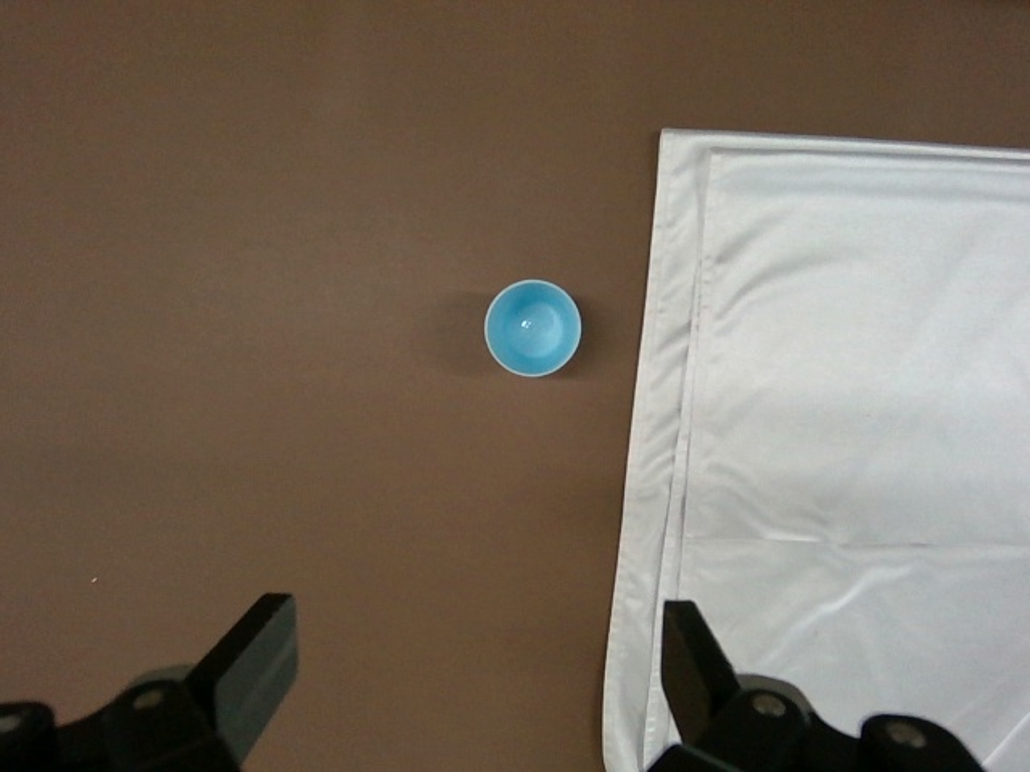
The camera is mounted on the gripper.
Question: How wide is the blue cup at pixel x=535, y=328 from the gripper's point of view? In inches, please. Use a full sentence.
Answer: To fit around the blue cup at pixel x=535, y=328, the fingers should spread 3.2 in.

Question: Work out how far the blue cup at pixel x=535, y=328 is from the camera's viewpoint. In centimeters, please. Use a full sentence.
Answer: The blue cup at pixel x=535, y=328 has a depth from the camera of 57.3 cm.

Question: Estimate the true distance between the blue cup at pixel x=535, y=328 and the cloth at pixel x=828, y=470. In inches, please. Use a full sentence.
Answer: The distance separating the blue cup at pixel x=535, y=328 and the cloth at pixel x=828, y=470 is roughly 11.9 in.

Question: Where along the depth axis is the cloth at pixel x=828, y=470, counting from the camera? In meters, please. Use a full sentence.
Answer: The cloth at pixel x=828, y=470 lies at roughly 0.576 m from the camera.

